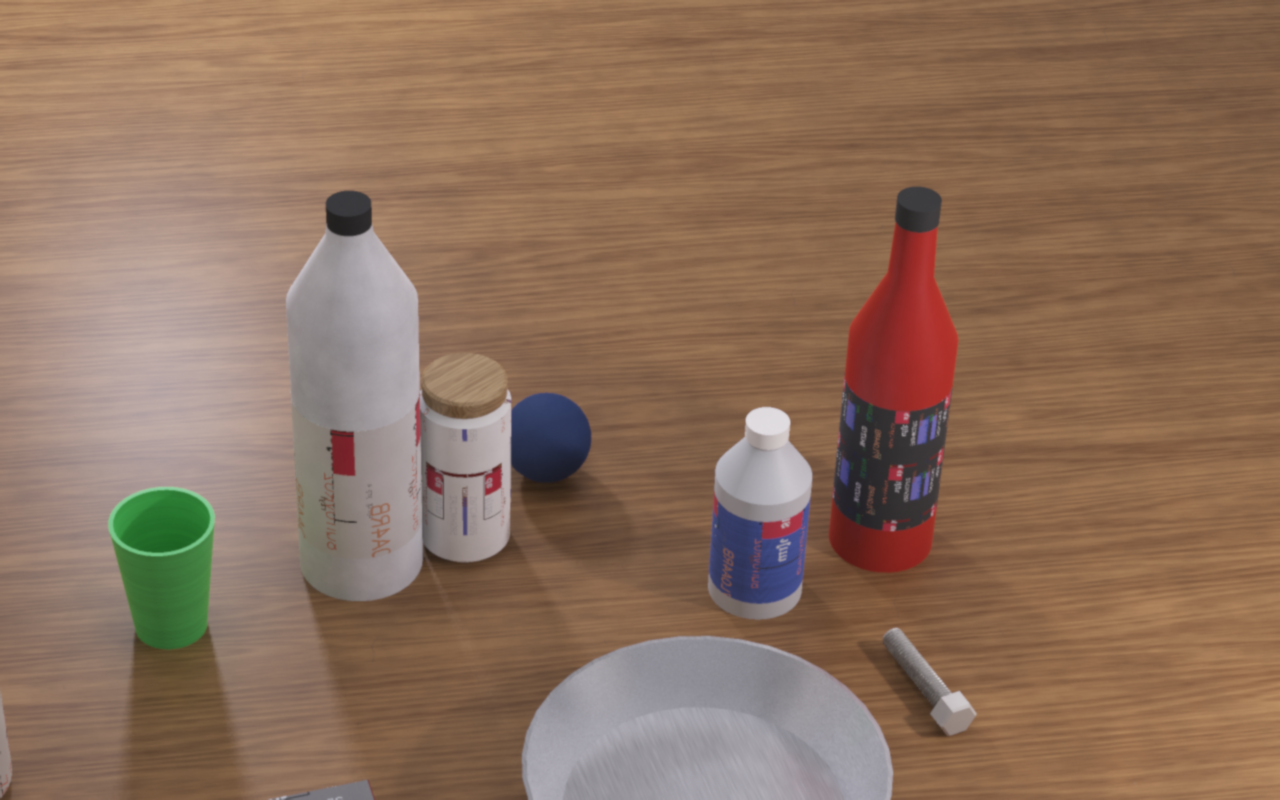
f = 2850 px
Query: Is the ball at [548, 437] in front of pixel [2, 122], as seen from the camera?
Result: yes
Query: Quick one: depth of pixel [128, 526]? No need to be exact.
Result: roughly 2.0 meters
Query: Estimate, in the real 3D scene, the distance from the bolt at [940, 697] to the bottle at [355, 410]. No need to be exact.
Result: roughly 0.4 meters
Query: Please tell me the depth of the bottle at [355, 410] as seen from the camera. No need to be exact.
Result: roughly 1.9 meters
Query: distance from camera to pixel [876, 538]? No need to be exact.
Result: roughly 2.0 meters
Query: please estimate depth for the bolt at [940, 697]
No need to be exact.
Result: roughly 1.9 meters
